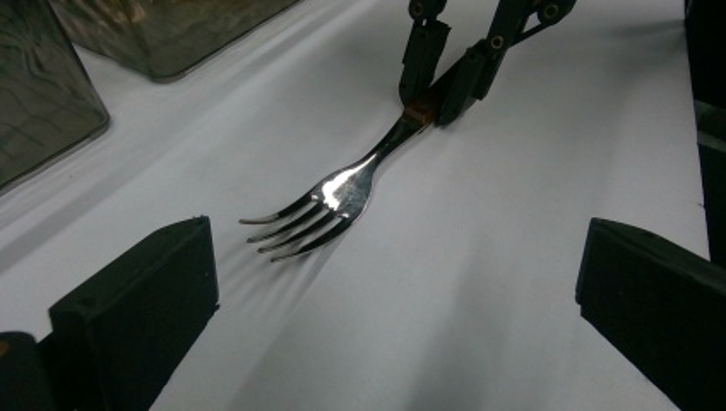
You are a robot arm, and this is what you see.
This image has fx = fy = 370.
### Checking: how far is the point at (x=618, y=41) from my camera right now (m)? Leave out the unit.
0.276

### distance from camera to the point at (x=127, y=149) (m)? Leave out the unit.
0.164

### Let me check the distance from the point at (x=488, y=134) to the point at (x=345, y=372). In m, please. Leave out the unit.
0.139

